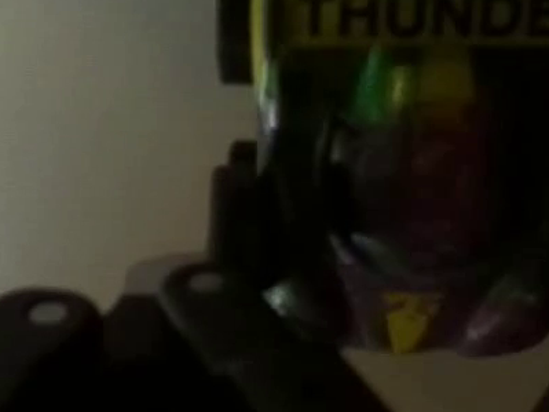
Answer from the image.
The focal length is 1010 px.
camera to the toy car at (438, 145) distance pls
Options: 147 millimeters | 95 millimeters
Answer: 147 millimeters
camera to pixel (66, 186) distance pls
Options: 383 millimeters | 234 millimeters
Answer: 234 millimeters
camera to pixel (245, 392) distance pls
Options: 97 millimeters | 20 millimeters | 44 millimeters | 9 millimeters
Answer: 97 millimeters
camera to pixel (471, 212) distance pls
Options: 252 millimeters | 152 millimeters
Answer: 152 millimeters
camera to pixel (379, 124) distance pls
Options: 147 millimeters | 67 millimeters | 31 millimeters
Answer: 147 millimeters
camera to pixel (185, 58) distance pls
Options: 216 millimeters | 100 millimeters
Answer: 216 millimeters
